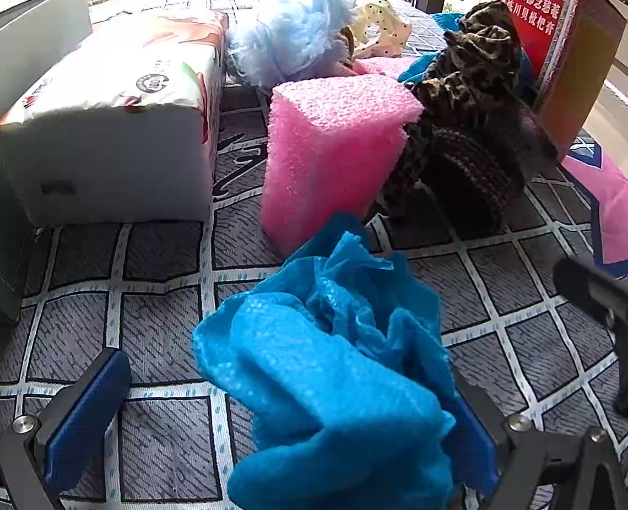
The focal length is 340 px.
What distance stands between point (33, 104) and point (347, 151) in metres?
0.11

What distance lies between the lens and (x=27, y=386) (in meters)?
0.09

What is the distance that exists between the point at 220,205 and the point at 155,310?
55 mm

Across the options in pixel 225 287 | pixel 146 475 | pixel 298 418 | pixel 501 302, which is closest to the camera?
pixel 298 418

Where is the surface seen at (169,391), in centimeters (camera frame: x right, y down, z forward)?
(-4.9, 4.8, 10.3)

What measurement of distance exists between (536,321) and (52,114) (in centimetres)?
23.8

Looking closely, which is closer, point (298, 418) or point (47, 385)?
point (298, 418)

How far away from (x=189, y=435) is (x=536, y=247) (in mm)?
213

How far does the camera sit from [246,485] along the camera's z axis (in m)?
0.06

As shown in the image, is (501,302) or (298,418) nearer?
(298,418)

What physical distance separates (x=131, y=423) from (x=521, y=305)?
188 millimetres

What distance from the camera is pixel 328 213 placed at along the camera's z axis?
110mm

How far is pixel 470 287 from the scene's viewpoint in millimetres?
154

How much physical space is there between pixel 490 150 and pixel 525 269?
0.08 metres

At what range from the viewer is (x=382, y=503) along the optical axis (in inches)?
2.57

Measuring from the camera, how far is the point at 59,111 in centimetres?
8.2

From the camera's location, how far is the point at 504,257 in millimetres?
171

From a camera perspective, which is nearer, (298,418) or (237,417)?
(298,418)

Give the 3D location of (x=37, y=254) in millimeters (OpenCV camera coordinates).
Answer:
(-124, -1, 115)

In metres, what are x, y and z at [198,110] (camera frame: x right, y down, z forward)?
(-0.036, -0.046, 0.096)

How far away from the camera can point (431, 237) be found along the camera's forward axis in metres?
0.16

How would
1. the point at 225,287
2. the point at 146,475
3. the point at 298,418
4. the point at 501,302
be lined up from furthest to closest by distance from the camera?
the point at 501,302
the point at 225,287
the point at 146,475
the point at 298,418

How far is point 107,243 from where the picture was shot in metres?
0.12
